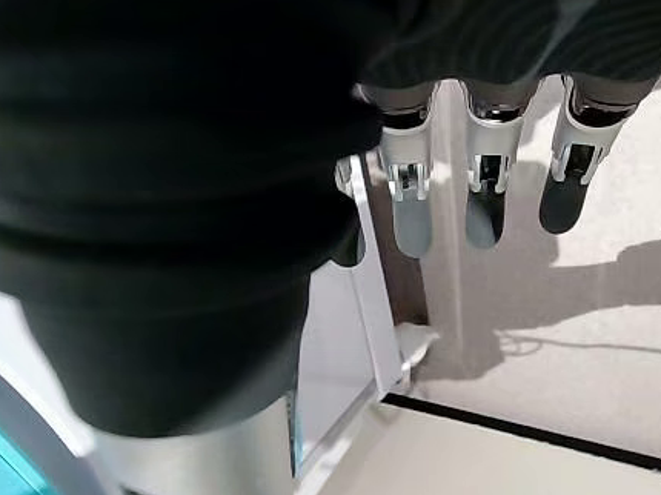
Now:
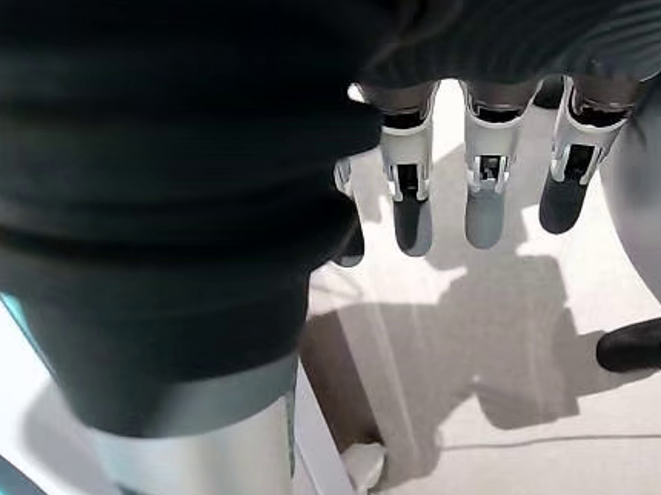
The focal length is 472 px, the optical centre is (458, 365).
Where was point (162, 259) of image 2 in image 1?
on the gripper
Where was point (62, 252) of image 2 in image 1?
on the gripper
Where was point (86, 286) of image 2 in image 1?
on the gripper
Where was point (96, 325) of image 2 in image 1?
on the gripper
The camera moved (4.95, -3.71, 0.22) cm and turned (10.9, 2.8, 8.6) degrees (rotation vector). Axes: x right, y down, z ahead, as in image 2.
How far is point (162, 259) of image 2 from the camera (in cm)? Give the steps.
Same point in image 1: it moves with the camera, so can't triangulate
Depth ≈ 4.5 cm
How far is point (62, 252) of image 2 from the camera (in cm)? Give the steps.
Same point in image 1: it moves with the camera, so can't triangulate
Depth ≈ 4.3 cm
